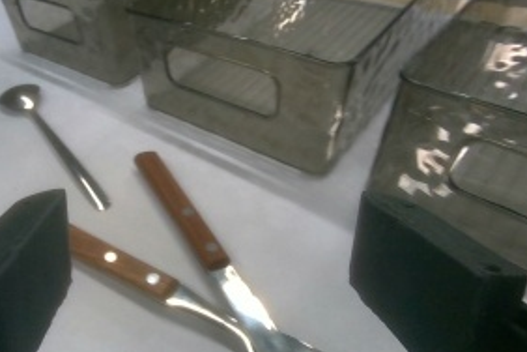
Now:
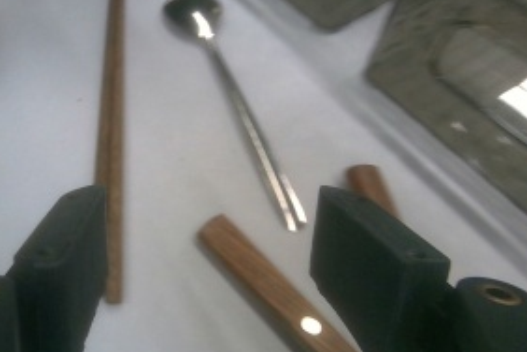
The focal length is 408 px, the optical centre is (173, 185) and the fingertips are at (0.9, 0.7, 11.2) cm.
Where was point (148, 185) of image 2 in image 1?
out of view
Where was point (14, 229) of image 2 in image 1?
out of view
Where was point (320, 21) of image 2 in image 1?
[112, 81]
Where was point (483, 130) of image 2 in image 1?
[229, 115]
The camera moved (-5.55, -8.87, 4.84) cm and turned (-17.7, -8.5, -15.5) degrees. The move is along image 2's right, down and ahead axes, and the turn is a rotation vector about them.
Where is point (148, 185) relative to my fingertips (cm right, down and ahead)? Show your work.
In image 1: out of view, so can't triangulate
Depth ≈ 20.9 cm
Right of the camera = (x − centre x) × depth ÷ focal length = (148 − 173) × 20.9 ÷ 408 = -1.3 cm
Down from the camera = (y − centre y) × depth ÷ focal length = (185 − 185) × 20.9 ÷ 408 = 0.0 cm
Offset = (right, down, depth) − fingertips = (-1.3, 0.0, 20.9) − (0.9, 0.7, 11.2) = (-2.2, -0.7, 9.7) cm
Is that point where the fingertips would close? no
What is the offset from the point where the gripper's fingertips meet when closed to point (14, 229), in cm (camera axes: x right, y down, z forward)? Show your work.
In image 1: out of view, so can't triangulate
Depth ≈ 20.2 cm
Right of the camera = (x − centre x) × depth ÷ focal length = (14 − 173) × 20.2 ÷ 408 = -7.9 cm
Down from the camera = (y − centre y) × depth ÷ focal length = (229 − 185) × 20.2 ÷ 408 = 2.2 cm
Offset = (right, down, depth) − fingertips = (-7.9, 2.2, 20.2) − (0.9, 0.7, 11.2) = (-8.8, 1.5, 9.0) cm
Is that point where the fingertips would close? no
